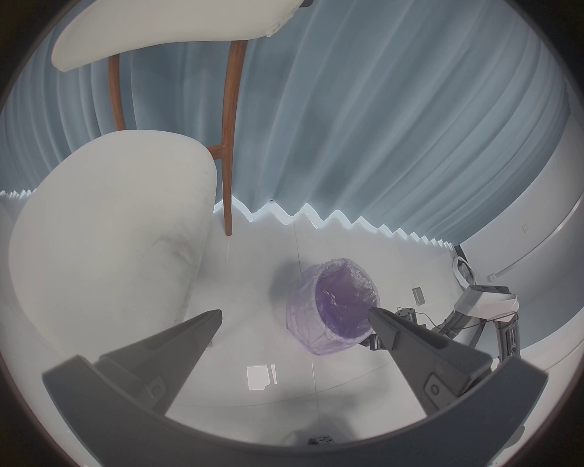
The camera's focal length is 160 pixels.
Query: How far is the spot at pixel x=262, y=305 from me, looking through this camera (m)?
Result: Around 0.534 metres.
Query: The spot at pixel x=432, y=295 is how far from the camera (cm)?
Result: Around 87.6 centimetres.
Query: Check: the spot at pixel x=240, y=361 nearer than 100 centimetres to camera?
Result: Yes
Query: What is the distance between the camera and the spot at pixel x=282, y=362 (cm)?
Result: Maybe 44.3 centimetres.
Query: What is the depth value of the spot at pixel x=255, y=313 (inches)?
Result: Depth: 20.1 inches.
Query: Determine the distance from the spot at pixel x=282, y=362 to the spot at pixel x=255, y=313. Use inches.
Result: About 7.7 inches, straight-line.
